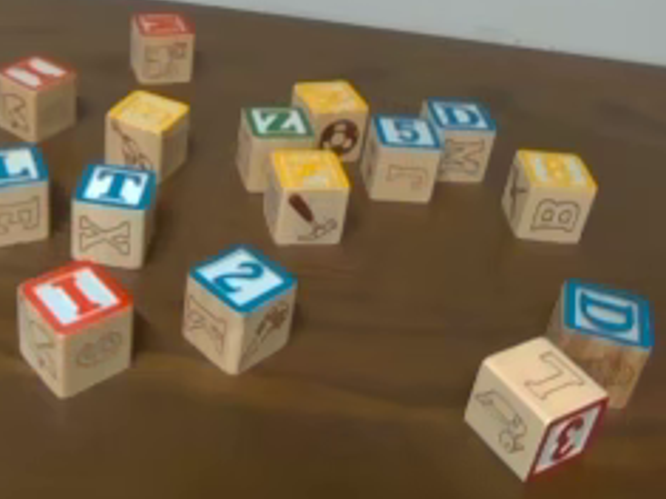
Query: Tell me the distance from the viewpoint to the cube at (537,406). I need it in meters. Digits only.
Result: 0.29
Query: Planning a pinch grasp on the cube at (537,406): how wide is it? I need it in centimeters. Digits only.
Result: 4
